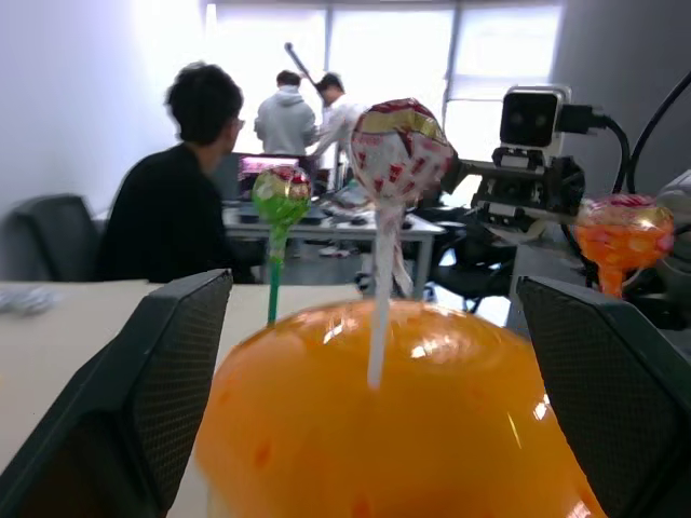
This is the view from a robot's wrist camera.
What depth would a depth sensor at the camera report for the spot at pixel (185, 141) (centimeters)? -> I'd say 103.7 centimetres.
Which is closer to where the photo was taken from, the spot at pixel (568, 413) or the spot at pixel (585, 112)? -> Looks like the spot at pixel (568, 413).
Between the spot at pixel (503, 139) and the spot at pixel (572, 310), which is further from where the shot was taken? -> The spot at pixel (503, 139), I'd say.
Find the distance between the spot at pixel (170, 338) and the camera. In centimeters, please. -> I'd say 6.8 centimetres.
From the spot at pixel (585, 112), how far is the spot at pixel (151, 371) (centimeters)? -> About 32.6 centimetres.
